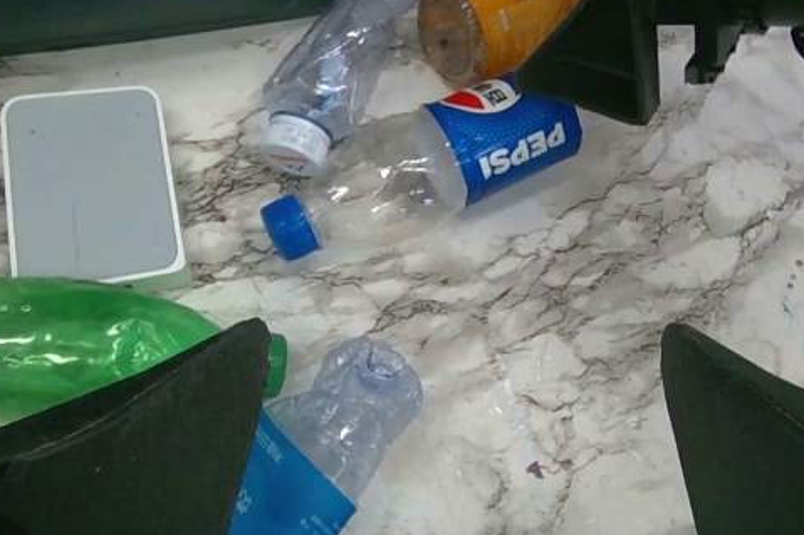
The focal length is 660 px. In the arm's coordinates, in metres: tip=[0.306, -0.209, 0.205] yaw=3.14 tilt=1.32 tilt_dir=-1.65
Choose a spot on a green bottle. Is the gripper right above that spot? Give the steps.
Green bottle: at (39, 342)
Spot straight below the gripper: (390, 433)
Gap right in the picture ≈ -0.135 m
Gap up in the picture ≈ 0.029 m
Picture right, in the arm's axes = (cos(yaw), sin(yaw)) = (cos(3.14), sin(3.14)) = (-1.000, 0.002)
Picture up, in the arm's axes = (-sin(yaw), cos(yaw)) = (-0.002, -1.000)
Move = gap right × picture right + gap up × picture up = -0.135 × (-1.000, 0.002) + 0.029 × (-0.002, -1.000) = (0.135, -0.029) m
New position = tip + move = (0.306, -0.209) + (0.135, -0.029) = (0.441, -0.238) m
Distance to move = √(0.135² + (-0.029)²) = 0.138 m
Lined up (within 0.02 m)? 0.138 ≥ 0.02, so no
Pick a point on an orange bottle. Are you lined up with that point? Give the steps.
Orange bottle: at (485, 19)
Spot straight below the gripper: (390, 433)
Gap right in the picture ≈ 0.036 m
Gap up in the picture ≈ 0.219 m
Picture right, in the arm's axes = (cos(yaw), sin(yaw)) = (cos(3.14), sin(3.14)) = (-1.000, 0.002)
Picture up, in the arm's axes = (-sin(yaw), cos(yaw)) = (-0.002, -1.000)
Move = gap right × picture right + gap up × picture up = 0.036 × (-1.000, 0.002) + 0.219 × (-0.002, -1.000) = (-0.036, -0.219) m
New position = tip + move = (0.306, -0.209) + (-0.036, -0.219) = (0.270, -0.428) m
Distance to move = √((-0.036)² + (-0.219)²) = 0.222 m
Lined up (within 0.02 m)? 0.222 ≥ 0.02, so no
